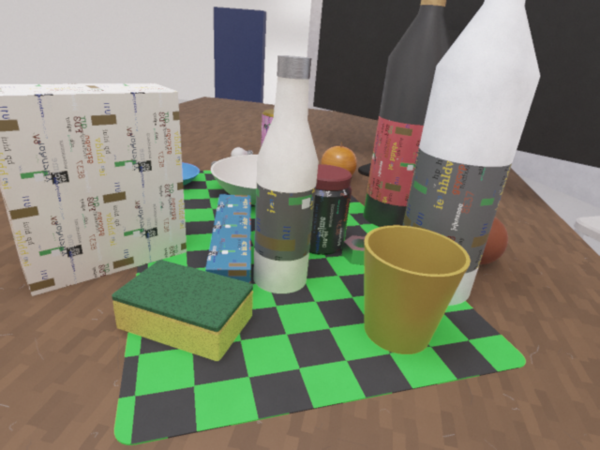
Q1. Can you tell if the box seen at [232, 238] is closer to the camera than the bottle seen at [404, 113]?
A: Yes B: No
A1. A

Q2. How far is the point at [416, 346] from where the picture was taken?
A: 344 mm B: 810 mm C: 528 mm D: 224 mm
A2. A

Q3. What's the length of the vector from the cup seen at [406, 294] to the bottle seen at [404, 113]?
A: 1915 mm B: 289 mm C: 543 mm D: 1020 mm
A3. B

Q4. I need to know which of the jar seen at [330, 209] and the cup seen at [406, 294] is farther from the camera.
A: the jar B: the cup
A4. A

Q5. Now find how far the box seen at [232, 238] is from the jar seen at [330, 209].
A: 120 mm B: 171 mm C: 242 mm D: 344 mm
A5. A

